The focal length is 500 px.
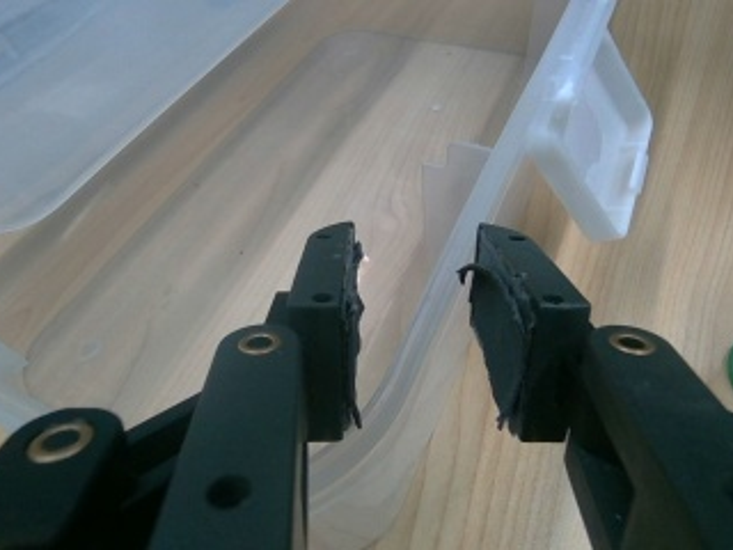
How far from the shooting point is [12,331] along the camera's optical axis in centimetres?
22.8

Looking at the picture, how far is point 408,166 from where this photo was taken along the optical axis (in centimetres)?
26.7

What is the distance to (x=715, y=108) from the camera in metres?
0.27

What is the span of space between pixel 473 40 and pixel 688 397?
32.8cm

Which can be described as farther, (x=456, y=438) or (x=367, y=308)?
(x=367, y=308)

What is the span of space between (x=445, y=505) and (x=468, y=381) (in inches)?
1.82

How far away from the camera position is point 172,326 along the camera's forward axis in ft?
0.72

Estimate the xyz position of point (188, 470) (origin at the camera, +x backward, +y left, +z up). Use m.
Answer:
(-0.055, 0.019, -0.021)

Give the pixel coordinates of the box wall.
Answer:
(456, 241)

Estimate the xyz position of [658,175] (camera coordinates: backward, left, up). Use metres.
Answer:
(-0.245, -0.147, 0.050)

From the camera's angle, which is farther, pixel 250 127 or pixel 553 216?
pixel 250 127

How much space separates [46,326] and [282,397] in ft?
0.69

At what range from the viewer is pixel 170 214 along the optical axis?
0.26 meters

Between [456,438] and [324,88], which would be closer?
[456,438]

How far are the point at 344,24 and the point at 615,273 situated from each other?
27.2cm

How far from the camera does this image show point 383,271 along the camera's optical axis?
0.745 ft

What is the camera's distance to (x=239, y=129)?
0.989ft

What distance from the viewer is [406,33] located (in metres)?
0.35
